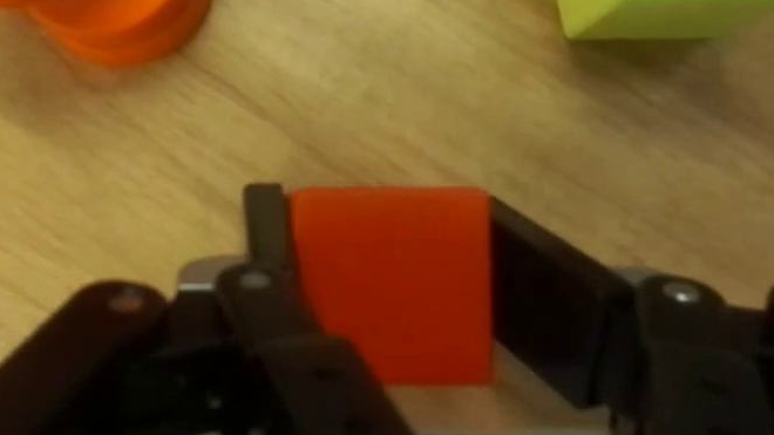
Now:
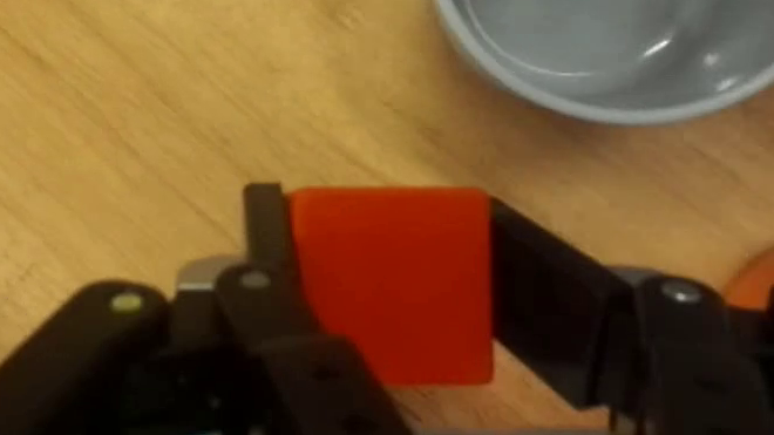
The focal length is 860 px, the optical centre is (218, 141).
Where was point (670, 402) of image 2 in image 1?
on the gripper
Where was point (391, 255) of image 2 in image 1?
moved
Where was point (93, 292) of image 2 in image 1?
on the gripper
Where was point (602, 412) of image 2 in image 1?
on the gripper
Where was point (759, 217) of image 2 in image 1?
out of view
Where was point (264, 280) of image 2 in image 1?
on the gripper
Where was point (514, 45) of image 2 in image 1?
out of view
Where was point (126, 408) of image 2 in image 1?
on the gripper
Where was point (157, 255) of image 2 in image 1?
out of view
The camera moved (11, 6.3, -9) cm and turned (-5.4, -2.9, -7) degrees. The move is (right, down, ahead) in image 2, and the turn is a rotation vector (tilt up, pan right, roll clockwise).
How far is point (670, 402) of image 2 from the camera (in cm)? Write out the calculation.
Same point in image 1: it moves with the camera, so can't triangulate
Depth by eye ≈ 9.2 cm
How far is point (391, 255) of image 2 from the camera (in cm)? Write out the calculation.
Same point in image 1: it moved, so can't triangulate
Depth by eye ≈ 14.0 cm
